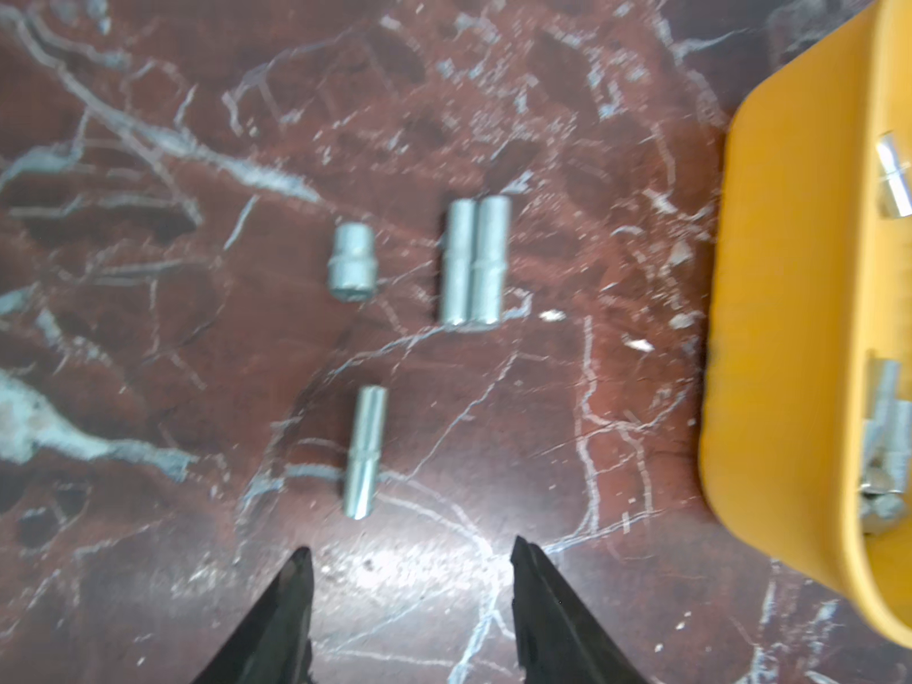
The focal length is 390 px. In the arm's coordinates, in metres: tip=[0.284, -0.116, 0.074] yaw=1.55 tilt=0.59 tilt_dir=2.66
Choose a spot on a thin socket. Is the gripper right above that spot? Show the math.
Thin socket: pixel (365, 450)
Spot straight below the gripper: (376, 492)
Error right in the image: about -0.004 m
Error up in the image: about 0.015 m
Image right, in the arm's axes = (cos(yaw), sin(yaw)) = (cos(1.55), sin(1.55)) = (0.021, 1.000)
Image up, in the arm's axes = (-sin(yaw), cos(yaw)) = (-1.000, 0.021)
Move = error right * image right + error up * image up = -0.004 * (0.021, 1.000) + 0.015 * (-1.000, 0.021) = (-0.015, -0.004) m
Target = tip + move = (0.284, -0.116) + (-0.015, -0.004) = (0.269, -0.120) m
Length of the move = sqrt((-0.015)^2 + (-0.004)^2) = 0.016 m
Lined up (within 0.02 m)? 0.016 < 0.02, so yes
